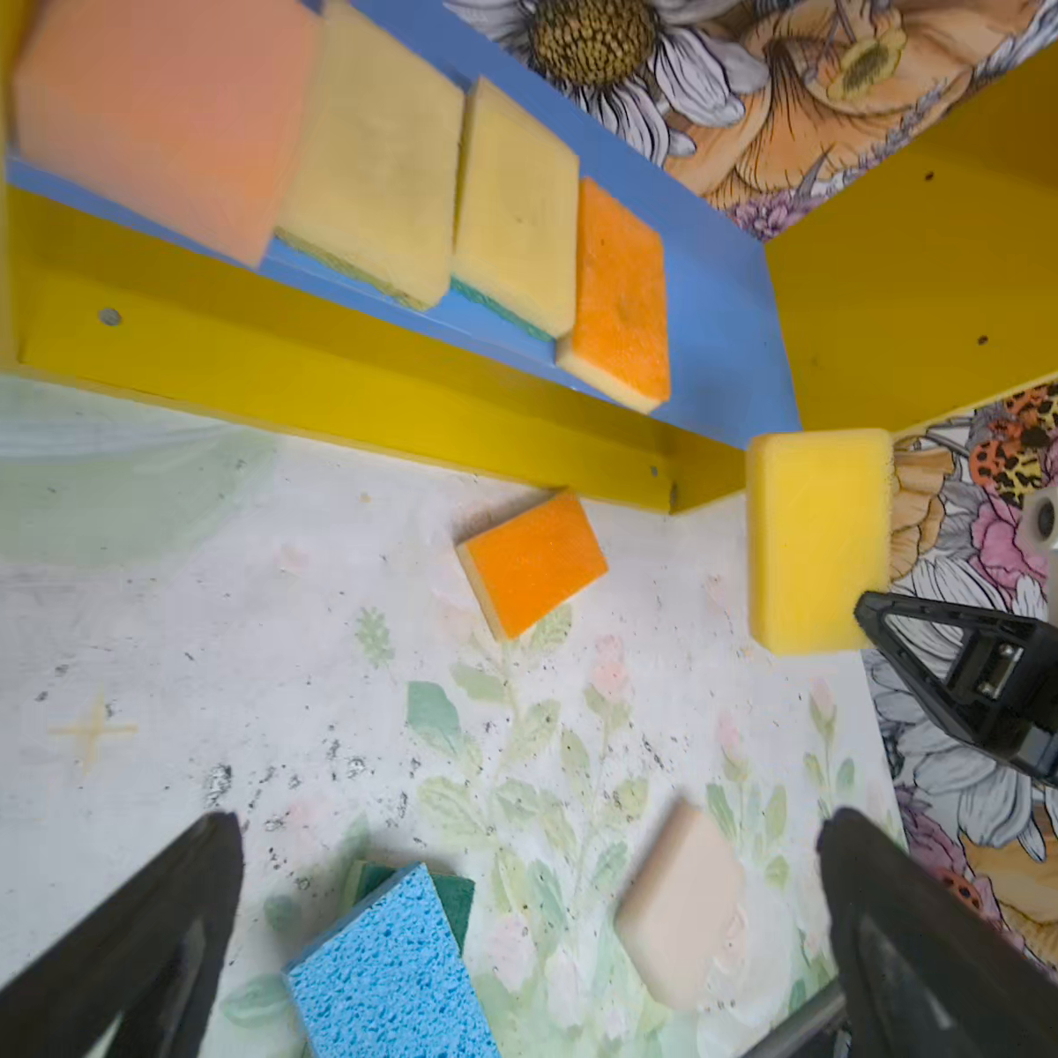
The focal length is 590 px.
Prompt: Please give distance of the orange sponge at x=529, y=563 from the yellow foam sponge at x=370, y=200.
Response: Estimated: 0.25 meters.

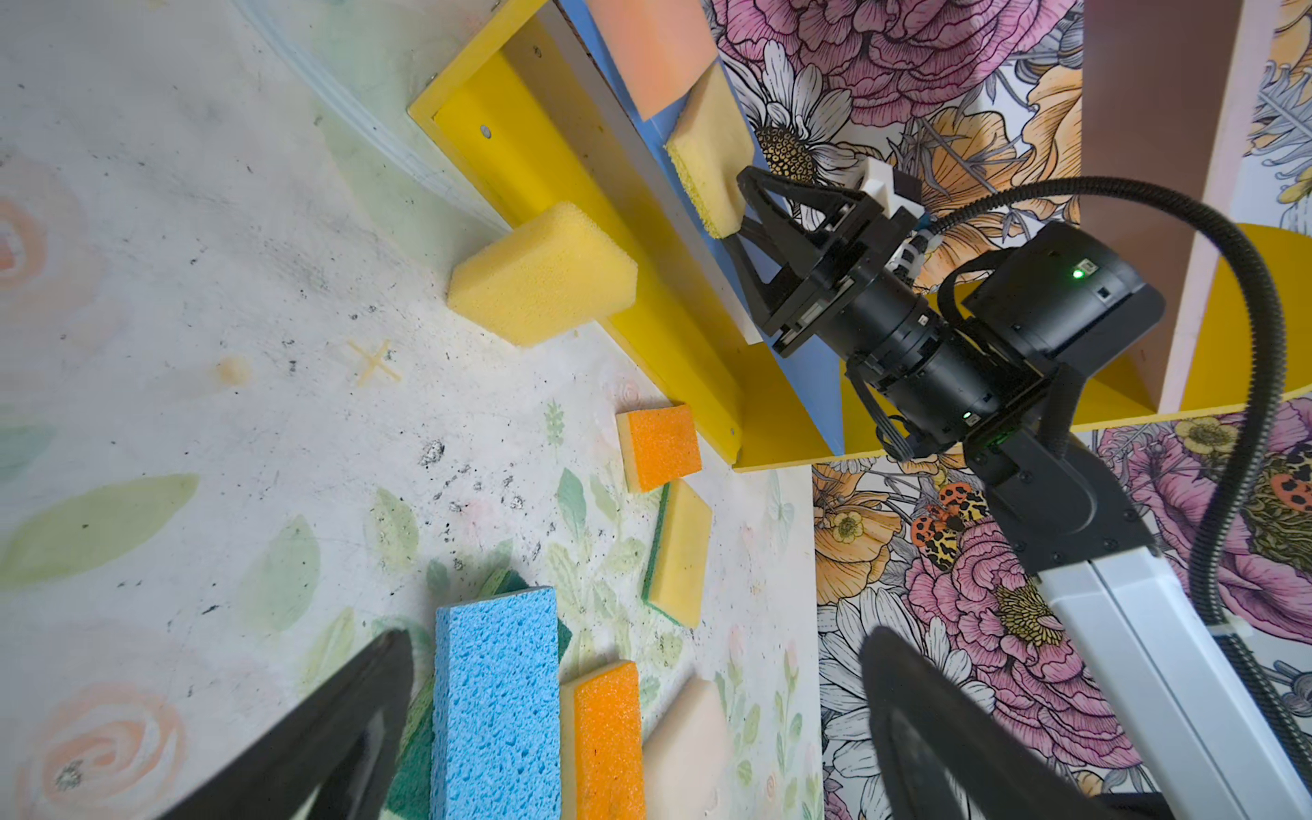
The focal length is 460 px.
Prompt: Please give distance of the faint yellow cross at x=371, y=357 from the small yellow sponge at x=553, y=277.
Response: Estimated: 0.11 meters.

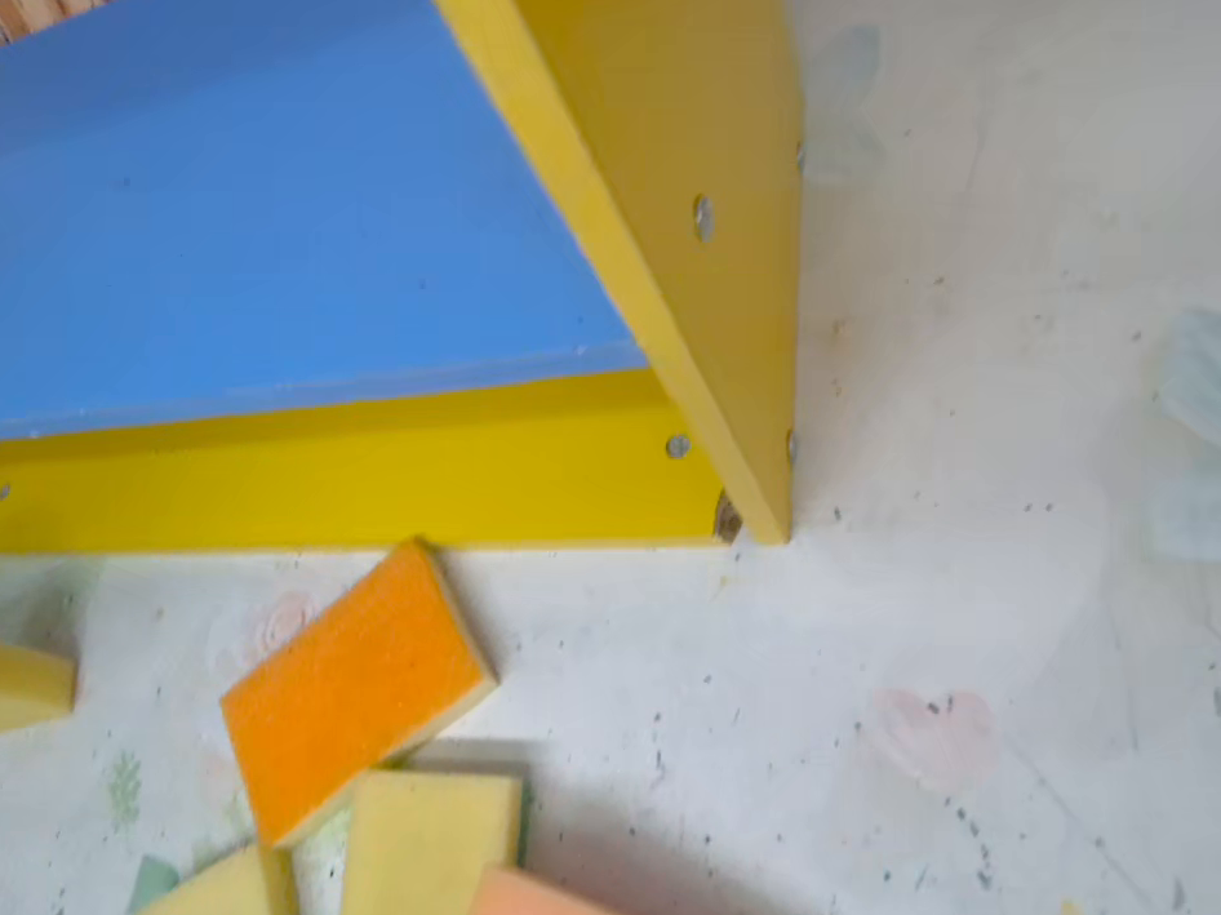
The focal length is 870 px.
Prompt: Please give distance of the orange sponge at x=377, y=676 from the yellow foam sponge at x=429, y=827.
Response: Estimated: 0.06 meters.

